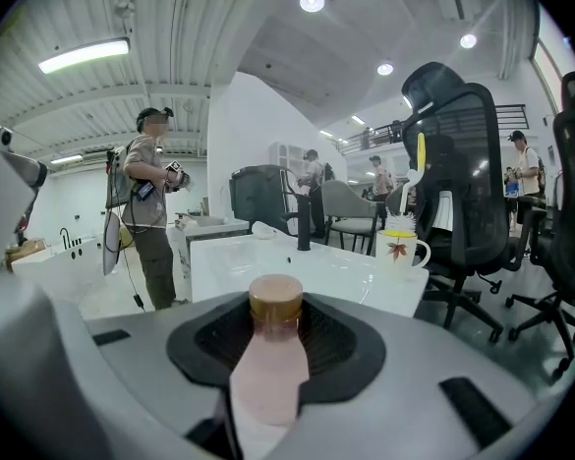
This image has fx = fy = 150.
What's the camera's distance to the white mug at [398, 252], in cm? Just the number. 23.6
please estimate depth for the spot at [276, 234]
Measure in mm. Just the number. 691
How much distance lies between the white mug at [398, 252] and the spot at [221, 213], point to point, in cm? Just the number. 177.9
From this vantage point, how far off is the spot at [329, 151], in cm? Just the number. 367.1
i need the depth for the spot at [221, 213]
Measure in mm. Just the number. 1691
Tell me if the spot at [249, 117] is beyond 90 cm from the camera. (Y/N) Y
